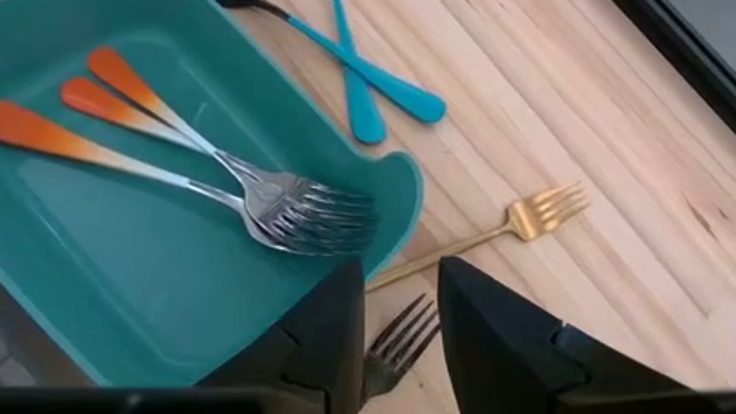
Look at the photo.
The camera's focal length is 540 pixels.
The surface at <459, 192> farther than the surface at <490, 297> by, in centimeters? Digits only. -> 23.5
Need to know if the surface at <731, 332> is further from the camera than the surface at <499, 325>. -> Yes
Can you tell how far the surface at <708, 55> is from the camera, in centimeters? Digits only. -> 39.8
